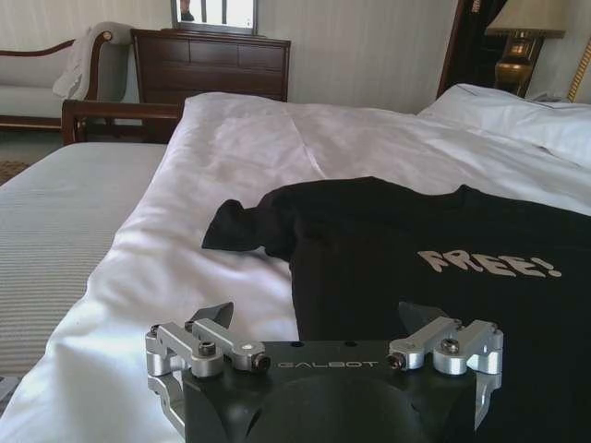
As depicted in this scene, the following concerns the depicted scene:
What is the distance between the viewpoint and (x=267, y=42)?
275.7 cm

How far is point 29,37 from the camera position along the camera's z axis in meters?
2.875

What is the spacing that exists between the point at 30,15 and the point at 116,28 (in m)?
1.006

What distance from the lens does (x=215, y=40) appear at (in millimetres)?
2693

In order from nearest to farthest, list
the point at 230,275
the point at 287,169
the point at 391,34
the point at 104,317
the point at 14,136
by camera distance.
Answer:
the point at 104,317
the point at 230,275
the point at 287,169
the point at 14,136
the point at 391,34

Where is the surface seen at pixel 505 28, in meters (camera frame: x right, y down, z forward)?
(1.244, -1.194, 2.177)

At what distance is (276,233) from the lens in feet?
1.348

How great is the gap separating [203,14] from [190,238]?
10.339ft

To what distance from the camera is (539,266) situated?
1.468 ft

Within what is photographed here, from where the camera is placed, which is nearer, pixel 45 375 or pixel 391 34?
pixel 45 375

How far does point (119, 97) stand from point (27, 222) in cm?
253.7

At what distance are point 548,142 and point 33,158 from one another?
2.937 meters

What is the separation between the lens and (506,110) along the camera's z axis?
1.234 m

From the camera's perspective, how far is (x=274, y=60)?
2818mm

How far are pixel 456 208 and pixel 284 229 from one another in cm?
32.2

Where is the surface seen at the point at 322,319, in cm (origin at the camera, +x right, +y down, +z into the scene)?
(2.0, 7.6, 29.8)

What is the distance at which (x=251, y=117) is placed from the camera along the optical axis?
110.8 centimetres

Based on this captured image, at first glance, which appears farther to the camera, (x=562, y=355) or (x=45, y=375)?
(x=562, y=355)

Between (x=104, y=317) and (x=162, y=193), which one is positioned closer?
(x=104, y=317)

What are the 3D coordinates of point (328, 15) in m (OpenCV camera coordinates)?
(0.262, -1.845, 3.162)

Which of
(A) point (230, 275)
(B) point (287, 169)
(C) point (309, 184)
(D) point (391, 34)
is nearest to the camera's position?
(A) point (230, 275)

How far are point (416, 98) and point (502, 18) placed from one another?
140.5 cm

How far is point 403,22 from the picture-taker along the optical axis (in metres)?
3.282
